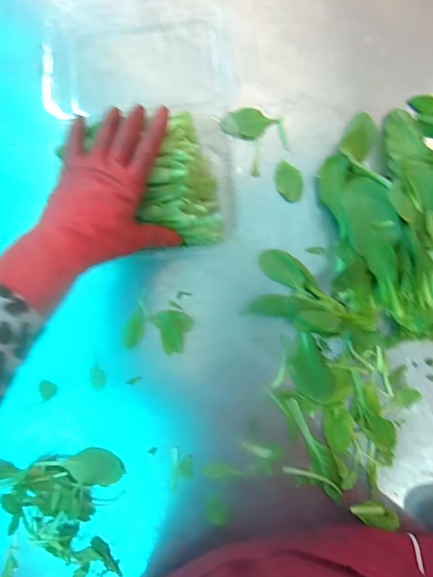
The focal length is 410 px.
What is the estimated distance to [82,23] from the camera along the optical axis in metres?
0.505

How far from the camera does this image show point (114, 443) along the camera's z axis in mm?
496

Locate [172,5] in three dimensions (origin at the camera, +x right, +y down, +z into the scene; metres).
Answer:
(-0.053, -0.346, 0.497)

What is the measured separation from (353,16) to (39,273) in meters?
0.469

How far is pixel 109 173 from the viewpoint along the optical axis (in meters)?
0.364

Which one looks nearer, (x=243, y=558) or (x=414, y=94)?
(x=243, y=558)

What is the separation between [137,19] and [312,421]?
1.752 ft

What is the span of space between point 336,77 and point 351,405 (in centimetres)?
39.1

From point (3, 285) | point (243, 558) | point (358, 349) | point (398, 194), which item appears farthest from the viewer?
point (358, 349)

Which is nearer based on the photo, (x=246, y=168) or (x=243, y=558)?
(x=243, y=558)

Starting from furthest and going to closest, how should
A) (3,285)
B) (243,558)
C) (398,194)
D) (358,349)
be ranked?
(358,349) > (398,194) > (243,558) > (3,285)

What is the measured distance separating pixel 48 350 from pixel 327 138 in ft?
1.378

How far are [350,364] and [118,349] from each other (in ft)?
0.909

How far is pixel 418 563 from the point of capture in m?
0.405

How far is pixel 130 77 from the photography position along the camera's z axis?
502 mm

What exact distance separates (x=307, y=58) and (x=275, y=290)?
0.282 meters

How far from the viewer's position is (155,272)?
0.495m

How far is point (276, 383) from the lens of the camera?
48.3 cm

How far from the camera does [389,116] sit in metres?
0.479

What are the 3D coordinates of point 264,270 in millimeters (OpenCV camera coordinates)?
(57, -21, 487)

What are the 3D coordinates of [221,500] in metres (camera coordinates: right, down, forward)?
(0.006, 0.250, 0.483)

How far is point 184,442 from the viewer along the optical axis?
0.494 meters
